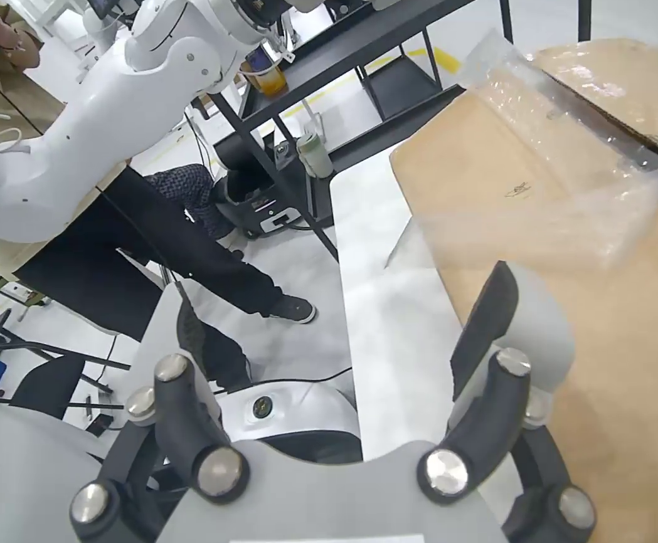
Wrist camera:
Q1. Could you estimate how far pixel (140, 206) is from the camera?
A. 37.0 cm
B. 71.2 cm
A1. B. 71.2 cm

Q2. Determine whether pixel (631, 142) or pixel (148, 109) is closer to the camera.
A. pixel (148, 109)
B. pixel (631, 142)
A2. B. pixel (631, 142)

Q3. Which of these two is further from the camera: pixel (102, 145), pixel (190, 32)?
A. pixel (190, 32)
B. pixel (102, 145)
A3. B. pixel (102, 145)

